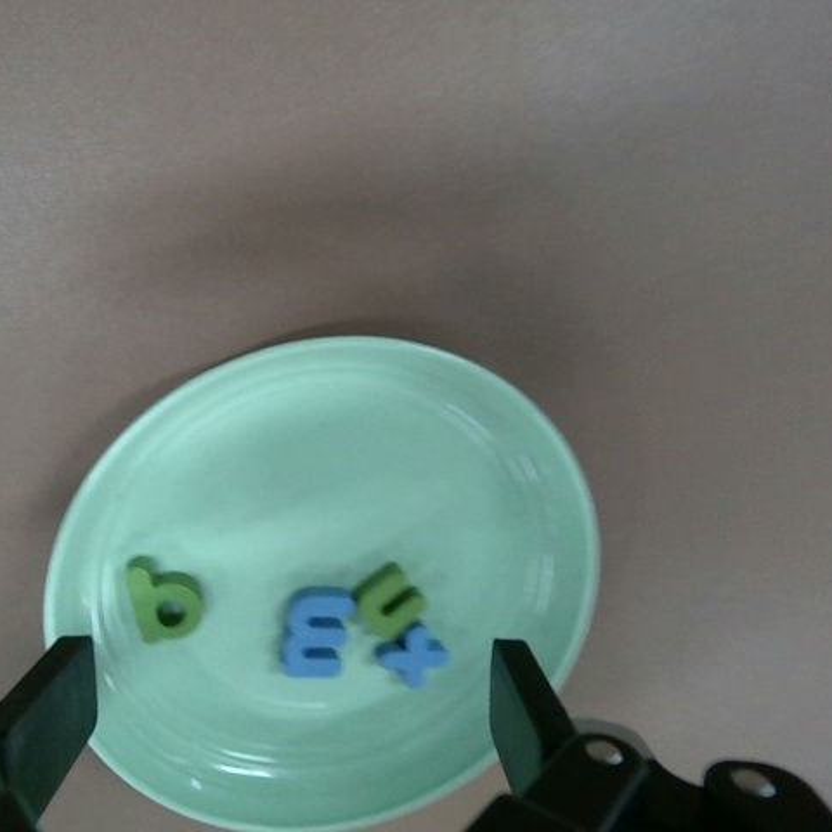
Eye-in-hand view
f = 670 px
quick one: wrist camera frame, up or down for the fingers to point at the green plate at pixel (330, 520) up
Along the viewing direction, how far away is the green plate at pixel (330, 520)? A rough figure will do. approx. 26 centimeters
